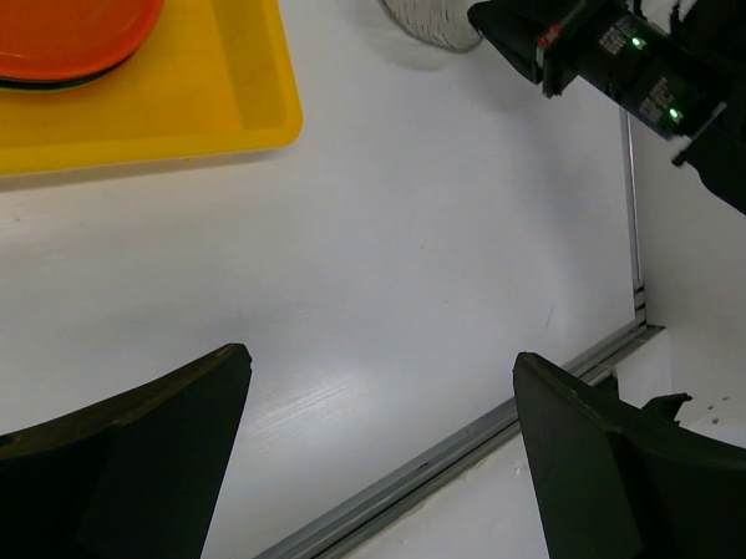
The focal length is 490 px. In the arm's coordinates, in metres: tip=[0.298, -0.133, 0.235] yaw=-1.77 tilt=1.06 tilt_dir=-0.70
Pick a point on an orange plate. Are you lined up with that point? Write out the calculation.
Orange plate: at (54, 40)
Where the gripper would land if it went straight down: (169, 323)
Gap right in the picture ≈ -0.067 m
Gap up in the picture ≈ 0.141 m
Picture right, in the arm's axes = (cos(yaw), sin(yaw)) = (cos(-1.77), sin(-1.77)) = (-0.198, -0.980)
Picture up, in the arm's axes = (-sin(yaw), cos(yaw)) = (0.980, -0.198)
Move = gap right × picture right + gap up × picture up = -0.067 × (-0.198, -0.980) + 0.141 × (0.980, -0.198) = (0.151, 0.038) m
Goal = tip + move = (0.298, -0.133) + (0.151, 0.038) = (0.449, -0.095) m
Distance to move = √(0.151² + 0.038²) = 0.156 m
Lined up (within 0.02 m)? 0.156 ≥ 0.02, so no
